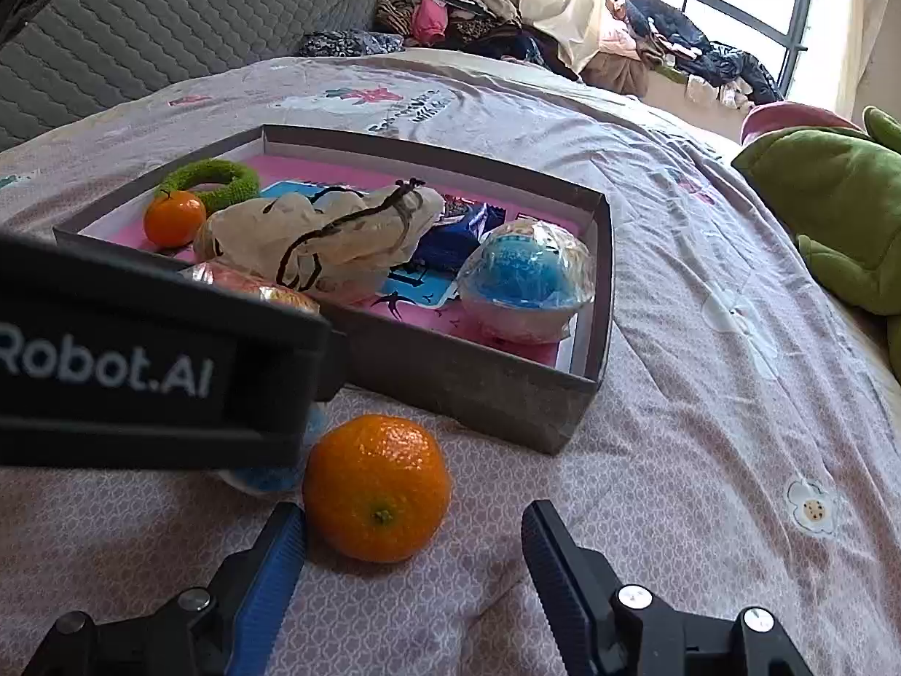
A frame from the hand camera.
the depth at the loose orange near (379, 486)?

Estimated at 0.106 metres.

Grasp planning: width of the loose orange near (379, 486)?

It measures about 0.038 metres.

